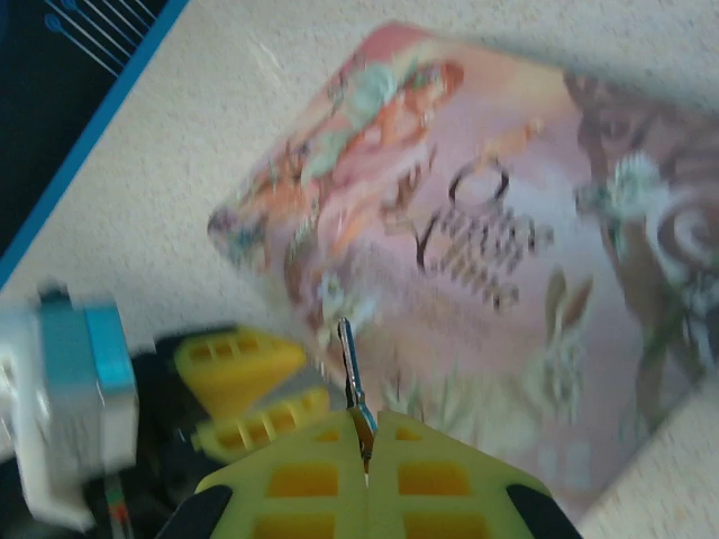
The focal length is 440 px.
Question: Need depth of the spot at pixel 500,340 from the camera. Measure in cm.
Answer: About 17.0 cm.

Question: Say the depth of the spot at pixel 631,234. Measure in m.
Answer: About 0.163 m.

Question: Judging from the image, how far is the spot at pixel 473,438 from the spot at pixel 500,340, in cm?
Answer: About 3.8 cm.

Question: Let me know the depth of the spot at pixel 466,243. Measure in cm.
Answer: About 19.3 cm.

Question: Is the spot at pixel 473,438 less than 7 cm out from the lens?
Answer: Nope.

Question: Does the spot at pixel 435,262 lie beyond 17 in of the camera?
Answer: Nope.

